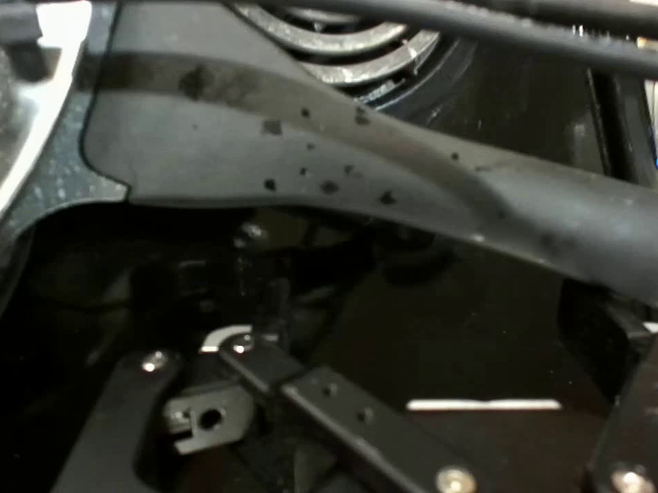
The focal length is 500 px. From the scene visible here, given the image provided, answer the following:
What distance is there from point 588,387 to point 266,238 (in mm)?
194

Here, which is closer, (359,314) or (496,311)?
(359,314)

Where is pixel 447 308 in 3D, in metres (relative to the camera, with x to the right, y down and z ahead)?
(0.056, 0.029, 0.238)

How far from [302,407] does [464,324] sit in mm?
169

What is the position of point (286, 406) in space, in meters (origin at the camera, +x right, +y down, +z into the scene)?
(-0.008, 0.029, 0.091)

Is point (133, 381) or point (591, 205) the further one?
point (591, 205)

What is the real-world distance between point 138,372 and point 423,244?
154 mm

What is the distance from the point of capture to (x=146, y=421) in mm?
90

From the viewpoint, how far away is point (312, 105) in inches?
4.98

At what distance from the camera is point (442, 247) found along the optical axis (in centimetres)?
23.4

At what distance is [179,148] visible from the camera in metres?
0.13

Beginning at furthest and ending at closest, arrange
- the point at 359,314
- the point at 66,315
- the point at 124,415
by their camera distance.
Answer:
the point at 359,314 > the point at 66,315 > the point at 124,415

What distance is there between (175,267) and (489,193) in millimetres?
123

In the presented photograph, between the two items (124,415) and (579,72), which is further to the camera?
(579,72)

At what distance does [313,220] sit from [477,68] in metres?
0.10

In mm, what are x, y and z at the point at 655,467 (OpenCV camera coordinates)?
(47, 32, 71)

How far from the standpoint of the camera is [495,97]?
0.23 meters

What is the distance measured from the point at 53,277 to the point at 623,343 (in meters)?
0.18

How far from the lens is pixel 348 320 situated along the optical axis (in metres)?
0.22

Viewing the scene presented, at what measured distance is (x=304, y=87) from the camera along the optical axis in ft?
0.41

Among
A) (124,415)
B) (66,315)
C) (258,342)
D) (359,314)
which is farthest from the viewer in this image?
(359,314)

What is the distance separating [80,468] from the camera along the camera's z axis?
0.08 metres

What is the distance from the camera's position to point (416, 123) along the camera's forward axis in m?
0.22
